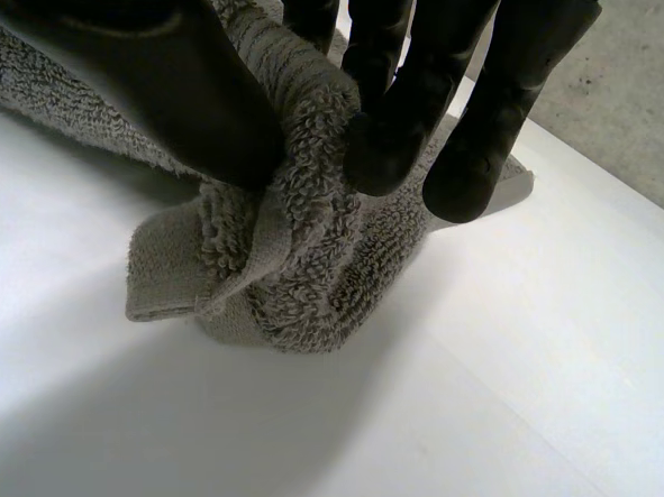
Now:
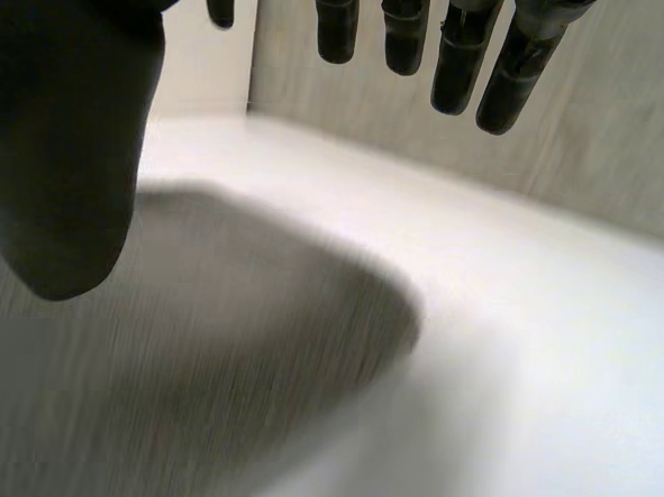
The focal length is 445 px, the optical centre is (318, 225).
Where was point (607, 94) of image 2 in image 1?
out of view
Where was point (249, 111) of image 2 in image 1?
out of view
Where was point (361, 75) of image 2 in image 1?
out of view
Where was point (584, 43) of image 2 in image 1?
out of view
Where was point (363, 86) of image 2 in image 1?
out of view
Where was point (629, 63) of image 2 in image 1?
out of view
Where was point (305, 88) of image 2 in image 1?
out of view
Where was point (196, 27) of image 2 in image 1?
out of view
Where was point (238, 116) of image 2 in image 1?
out of view
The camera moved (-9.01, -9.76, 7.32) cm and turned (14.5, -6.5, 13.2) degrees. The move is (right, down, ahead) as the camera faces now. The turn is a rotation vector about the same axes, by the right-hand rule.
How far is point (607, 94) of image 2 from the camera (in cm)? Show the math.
Same point in image 1: out of view, so can't triangulate
Depth by eye: about 54.9 cm
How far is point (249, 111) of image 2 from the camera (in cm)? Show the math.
Same point in image 1: out of view, so can't triangulate
Depth by eye: about 92.3 cm
